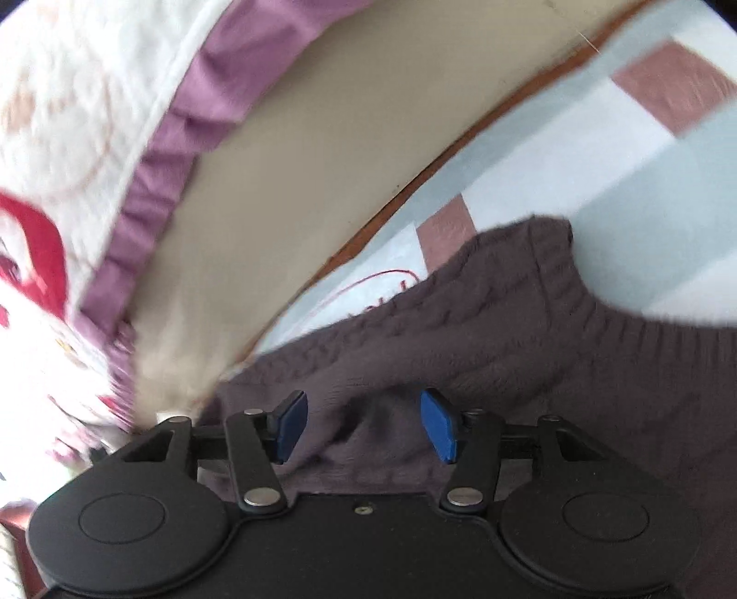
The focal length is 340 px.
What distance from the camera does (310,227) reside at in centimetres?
29.0

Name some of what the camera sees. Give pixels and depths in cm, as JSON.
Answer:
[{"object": "purple-frilled quilt", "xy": [175, 138], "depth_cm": 18.0}]

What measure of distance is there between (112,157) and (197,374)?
0.423m

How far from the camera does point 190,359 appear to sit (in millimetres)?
483

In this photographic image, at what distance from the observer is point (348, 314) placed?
274mm

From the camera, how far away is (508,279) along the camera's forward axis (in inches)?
5.31

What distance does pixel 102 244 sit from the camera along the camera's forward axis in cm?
24.1

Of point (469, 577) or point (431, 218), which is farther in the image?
point (431, 218)

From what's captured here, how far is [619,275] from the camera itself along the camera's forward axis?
114 millimetres

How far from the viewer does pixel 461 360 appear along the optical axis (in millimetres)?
141

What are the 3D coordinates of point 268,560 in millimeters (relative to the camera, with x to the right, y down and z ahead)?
(-14, 36, 41)

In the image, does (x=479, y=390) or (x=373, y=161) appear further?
(x=373, y=161)

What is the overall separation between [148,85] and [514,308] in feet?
0.767

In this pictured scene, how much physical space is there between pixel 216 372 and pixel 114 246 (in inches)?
12.55

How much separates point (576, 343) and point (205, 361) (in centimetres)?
50.5

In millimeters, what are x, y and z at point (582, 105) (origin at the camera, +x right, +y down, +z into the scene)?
(124, -121, 134)

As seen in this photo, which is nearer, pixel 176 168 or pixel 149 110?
pixel 149 110

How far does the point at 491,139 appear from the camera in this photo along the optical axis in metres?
0.187
